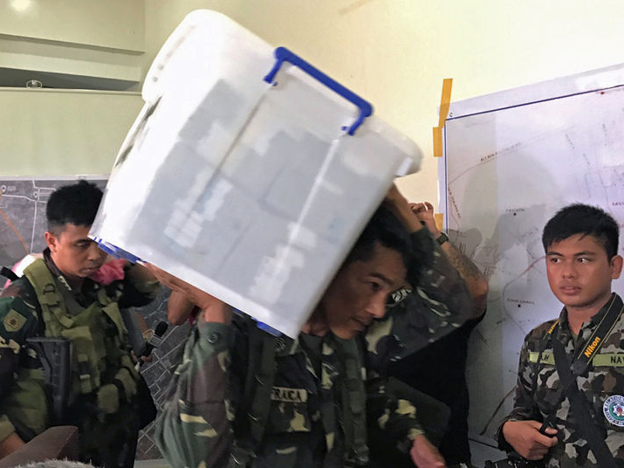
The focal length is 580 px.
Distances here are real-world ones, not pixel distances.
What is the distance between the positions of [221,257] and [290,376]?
0.33 m

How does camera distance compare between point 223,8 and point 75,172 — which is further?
point 75,172

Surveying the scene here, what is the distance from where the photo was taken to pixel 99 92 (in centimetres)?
270

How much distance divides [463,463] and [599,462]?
11.0 inches

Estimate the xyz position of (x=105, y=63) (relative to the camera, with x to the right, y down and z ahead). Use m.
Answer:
(-1.03, -0.85, 2.88)

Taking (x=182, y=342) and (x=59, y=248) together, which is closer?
(x=182, y=342)

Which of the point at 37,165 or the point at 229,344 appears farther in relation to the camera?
the point at 37,165

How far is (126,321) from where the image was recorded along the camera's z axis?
1.62 m

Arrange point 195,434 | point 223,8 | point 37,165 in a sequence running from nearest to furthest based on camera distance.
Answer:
point 195,434 < point 223,8 < point 37,165

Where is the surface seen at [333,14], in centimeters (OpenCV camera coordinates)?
(5, -54, 143)

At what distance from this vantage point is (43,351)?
134 cm

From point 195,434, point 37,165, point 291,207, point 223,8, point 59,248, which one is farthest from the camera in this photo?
point 37,165

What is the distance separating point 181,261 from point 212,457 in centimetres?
34

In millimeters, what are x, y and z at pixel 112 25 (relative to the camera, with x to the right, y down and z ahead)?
(-982, -1023, 2847)

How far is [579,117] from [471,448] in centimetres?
62

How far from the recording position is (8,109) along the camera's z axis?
261 centimetres

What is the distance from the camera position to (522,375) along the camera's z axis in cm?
98

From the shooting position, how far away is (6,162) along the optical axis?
258 cm

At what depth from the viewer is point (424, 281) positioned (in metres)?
0.88

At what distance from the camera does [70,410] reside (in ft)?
4.55

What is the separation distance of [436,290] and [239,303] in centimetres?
38

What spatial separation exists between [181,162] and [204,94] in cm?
8

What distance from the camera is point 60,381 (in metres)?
1.37
